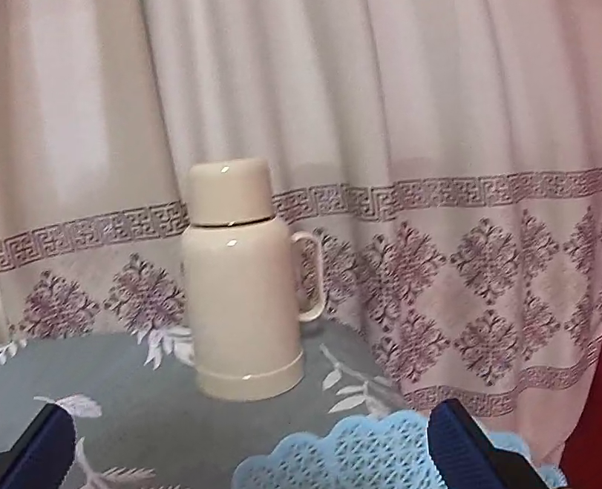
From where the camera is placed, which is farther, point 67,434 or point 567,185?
point 567,185

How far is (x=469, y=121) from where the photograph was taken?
2.365 feet

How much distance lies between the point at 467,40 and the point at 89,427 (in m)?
0.786

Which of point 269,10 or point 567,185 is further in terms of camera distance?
point 567,185

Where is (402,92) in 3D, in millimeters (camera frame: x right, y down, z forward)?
(175, -257, 732)

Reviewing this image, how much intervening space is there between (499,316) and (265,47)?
1.965ft

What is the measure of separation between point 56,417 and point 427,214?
0.748 m

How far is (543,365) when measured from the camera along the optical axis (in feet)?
2.754

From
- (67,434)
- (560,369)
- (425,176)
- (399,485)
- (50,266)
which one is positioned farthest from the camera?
(560,369)

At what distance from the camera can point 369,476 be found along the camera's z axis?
0.953 ft

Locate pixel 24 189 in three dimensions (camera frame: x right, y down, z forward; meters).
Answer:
(-0.426, -0.093, 0.616)

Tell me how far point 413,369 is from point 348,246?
10.94 inches

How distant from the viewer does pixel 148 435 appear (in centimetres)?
38.6

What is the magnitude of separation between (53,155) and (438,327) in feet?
2.394

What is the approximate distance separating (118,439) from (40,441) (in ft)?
1.138

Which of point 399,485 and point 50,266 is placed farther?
point 50,266

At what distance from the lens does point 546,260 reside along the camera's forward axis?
2.650 feet

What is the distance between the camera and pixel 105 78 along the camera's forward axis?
62.5 cm

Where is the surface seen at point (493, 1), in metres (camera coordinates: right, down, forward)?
(0.363, -0.448, 0.706)

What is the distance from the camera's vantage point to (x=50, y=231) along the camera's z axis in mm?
647

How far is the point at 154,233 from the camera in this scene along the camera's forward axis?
2.178 ft

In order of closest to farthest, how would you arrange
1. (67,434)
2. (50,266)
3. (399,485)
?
1. (67,434)
2. (399,485)
3. (50,266)

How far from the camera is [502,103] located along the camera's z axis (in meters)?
0.711
